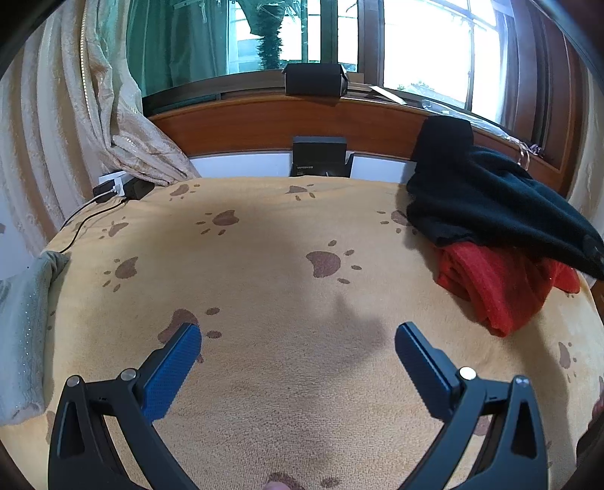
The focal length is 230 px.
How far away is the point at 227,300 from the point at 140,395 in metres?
0.154

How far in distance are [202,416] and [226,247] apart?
18.9 centimetres

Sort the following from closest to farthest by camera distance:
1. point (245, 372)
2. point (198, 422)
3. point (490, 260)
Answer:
point (198, 422) → point (245, 372) → point (490, 260)

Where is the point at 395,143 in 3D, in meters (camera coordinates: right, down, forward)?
(0.186, -0.215, 0.381)

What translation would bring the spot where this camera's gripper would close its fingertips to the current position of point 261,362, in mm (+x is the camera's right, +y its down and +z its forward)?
(-28, 46, 31)

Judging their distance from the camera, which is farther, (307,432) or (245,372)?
(245,372)

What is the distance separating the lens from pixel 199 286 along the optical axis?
0.219 m

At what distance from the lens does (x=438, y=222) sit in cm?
25.0

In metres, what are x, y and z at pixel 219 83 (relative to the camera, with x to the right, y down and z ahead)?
(-0.180, -0.395, 0.401)

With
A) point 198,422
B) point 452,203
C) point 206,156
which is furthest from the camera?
point 206,156

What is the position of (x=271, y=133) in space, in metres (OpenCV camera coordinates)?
(-0.049, -0.229, 0.390)

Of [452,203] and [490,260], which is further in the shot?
[452,203]

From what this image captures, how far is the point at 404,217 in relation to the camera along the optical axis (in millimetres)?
323

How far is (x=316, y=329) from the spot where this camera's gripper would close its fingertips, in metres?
0.062

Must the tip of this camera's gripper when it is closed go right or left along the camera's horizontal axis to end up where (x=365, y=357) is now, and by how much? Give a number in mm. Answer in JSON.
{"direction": "right", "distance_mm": 53}

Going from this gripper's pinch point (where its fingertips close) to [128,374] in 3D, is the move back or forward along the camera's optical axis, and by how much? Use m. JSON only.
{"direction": "back", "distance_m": 0.072}

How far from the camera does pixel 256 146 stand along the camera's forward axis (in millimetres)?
409

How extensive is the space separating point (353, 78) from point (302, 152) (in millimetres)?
232

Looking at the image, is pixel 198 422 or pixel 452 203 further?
pixel 452 203

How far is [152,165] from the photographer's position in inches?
14.82

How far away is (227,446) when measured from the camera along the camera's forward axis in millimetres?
109

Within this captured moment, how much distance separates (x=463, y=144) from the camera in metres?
0.307

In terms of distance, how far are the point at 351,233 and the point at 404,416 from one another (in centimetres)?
22.0

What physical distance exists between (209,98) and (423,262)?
0.518 m

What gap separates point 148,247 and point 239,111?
0.288m

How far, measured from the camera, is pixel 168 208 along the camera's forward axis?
352mm

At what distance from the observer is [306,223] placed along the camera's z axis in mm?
304
